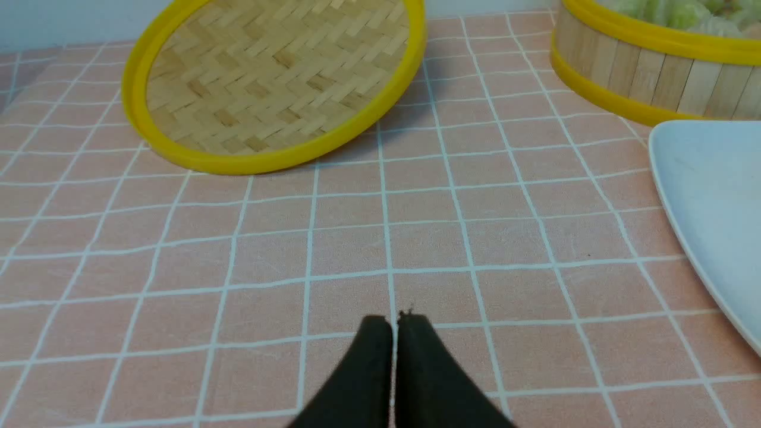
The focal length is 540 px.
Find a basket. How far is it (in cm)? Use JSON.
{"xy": [642, 74], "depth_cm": 39.8}
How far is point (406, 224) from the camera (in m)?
0.342
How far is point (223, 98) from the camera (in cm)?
44.8
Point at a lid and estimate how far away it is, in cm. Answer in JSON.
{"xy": [274, 83], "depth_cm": 45.6}
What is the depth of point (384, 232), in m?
0.338
